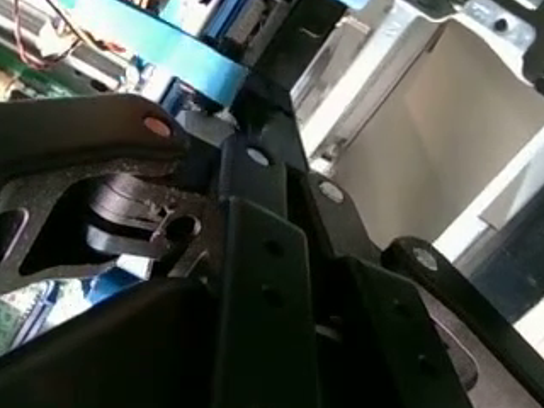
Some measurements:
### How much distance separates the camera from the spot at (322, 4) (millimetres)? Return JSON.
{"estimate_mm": 149}

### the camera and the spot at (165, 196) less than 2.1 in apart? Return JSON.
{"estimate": false}

